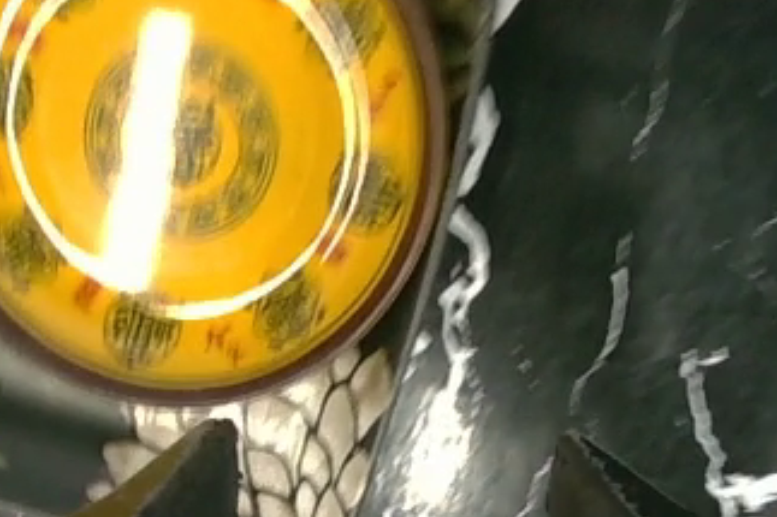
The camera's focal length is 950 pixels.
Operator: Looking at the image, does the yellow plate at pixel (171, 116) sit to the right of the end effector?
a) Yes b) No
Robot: b
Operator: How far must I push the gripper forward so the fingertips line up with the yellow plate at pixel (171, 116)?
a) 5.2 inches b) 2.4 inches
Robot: a
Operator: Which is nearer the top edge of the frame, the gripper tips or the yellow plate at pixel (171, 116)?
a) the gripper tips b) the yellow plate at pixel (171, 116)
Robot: b
